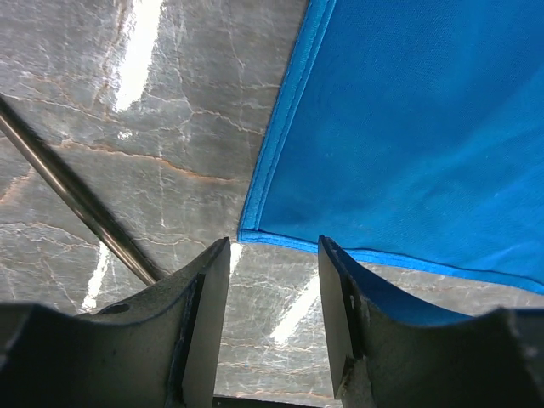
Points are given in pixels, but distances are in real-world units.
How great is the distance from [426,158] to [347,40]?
6.6 centimetres

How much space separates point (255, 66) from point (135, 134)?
5.5 cm

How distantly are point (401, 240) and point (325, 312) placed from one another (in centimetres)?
7.5

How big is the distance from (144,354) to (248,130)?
0.100m

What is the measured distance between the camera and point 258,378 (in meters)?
0.249

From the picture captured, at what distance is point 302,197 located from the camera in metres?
0.158

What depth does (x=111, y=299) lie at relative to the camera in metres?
0.186

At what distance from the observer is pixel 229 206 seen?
6.19 inches

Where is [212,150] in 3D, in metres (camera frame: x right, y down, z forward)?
(-0.027, -0.023, 0.140)

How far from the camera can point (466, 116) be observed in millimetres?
143

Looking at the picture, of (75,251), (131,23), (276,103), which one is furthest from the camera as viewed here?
(75,251)

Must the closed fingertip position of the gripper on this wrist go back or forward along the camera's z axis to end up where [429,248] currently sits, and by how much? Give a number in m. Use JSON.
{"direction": "forward", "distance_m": 0.036}

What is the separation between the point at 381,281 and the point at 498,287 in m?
0.164

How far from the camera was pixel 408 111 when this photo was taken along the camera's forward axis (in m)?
0.139

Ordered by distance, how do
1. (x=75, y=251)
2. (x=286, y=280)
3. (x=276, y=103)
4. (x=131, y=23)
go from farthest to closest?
(x=286, y=280) > (x=75, y=251) > (x=276, y=103) > (x=131, y=23)

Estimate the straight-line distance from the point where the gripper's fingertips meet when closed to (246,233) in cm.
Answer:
2.2

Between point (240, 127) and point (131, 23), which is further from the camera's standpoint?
point (240, 127)

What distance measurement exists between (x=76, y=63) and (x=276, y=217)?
0.101 m

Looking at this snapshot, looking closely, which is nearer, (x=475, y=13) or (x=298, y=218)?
(x=475, y=13)

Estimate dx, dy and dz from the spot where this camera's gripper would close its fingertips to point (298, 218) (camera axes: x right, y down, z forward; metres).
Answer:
(0.012, -0.012, 0.015)

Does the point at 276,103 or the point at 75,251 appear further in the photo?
the point at 75,251

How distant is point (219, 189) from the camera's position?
15.2 cm

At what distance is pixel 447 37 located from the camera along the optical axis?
12.3cm

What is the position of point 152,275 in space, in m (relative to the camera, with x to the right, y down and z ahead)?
(-0.066, 0.037, 0.176)

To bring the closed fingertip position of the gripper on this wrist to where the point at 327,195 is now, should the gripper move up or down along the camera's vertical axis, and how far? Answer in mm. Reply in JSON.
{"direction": "up", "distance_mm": 24}

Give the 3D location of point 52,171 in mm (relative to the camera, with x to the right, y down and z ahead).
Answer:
(-93, -14, 137)

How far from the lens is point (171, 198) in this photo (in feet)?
0.498
